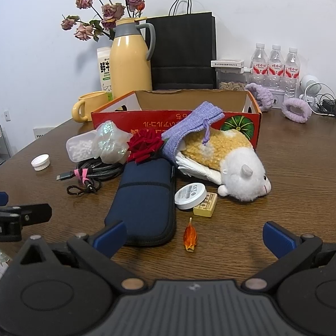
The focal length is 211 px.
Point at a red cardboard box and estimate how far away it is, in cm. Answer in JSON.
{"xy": [144, 123], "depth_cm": 36.9}
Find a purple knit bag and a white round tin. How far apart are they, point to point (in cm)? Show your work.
Purple knit bag: pixel (192, 126), depth: about 25.2 cm
White round tin: pixel (191, 195), depth: about 23.6 cm
Difference across the image: about 8.2 cm
Depth difference = 25.2 - 23.6 = 1.6 cm
Distance = sqrt(difference across the image^2 + depth difference^2) = sqrt(8.2^2 + 1.6^2) = 8.4 cm
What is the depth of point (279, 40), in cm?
63.2
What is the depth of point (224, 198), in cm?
26.0
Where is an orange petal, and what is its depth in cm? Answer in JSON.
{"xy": [190, 236], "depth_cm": 19.6}
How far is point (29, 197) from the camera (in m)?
0.26
